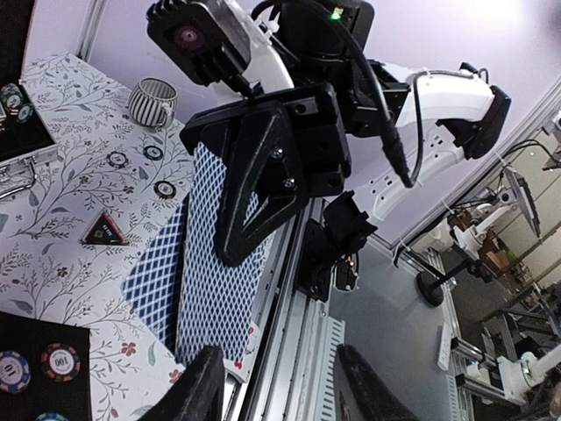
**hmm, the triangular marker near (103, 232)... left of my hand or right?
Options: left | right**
left

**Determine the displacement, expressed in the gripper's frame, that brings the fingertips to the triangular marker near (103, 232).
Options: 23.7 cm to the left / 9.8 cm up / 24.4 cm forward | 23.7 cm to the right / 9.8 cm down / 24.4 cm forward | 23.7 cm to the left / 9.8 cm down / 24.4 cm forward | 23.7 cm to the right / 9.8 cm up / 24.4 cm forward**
23.7 cm to the left / 9.8 cm down / 24.4 cm forward

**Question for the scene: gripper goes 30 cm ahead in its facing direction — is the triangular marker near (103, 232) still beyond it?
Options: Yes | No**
No

